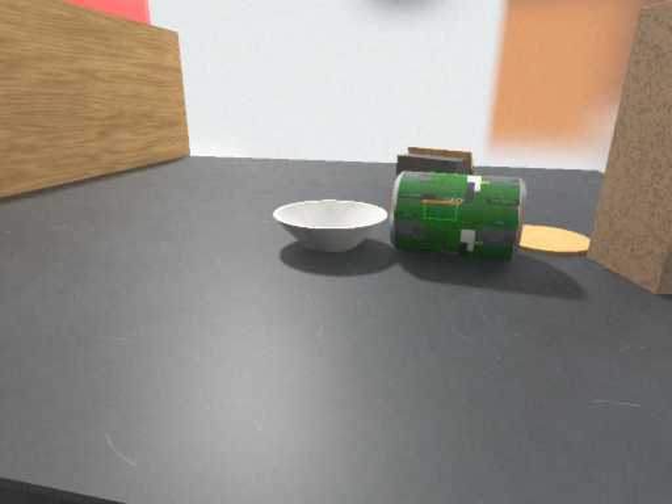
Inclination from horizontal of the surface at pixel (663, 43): 90°
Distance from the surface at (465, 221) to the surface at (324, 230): 11.9 centimetres
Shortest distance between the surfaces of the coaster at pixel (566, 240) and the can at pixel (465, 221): 1.4 centimetres
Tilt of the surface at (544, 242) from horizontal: 0°
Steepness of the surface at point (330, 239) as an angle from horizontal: 47°
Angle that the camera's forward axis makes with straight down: 71°
